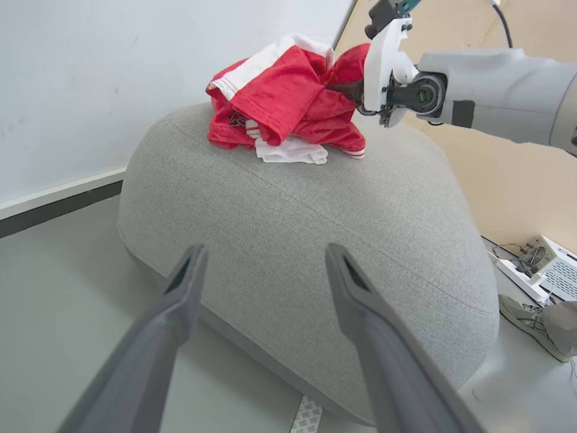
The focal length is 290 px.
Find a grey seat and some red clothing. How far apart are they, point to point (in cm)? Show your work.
Grey seat: pixel (308, 228), depth ~ 34.5 cm
Red clothing: pixel (288, 99), depth ~ 35.6 cm
Difference in the image plane ~ 15.9 cm
Depth difference = 35.6 - 34.5 = 1.1 cm
Straight-line distance = sqrt(difference in the image plane**2 + depth difference**2) = sqrt(15.9**2 + 1.1**2) = 15.9 cm
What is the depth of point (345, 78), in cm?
37.5
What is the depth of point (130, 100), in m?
0.611
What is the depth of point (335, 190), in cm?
37.1
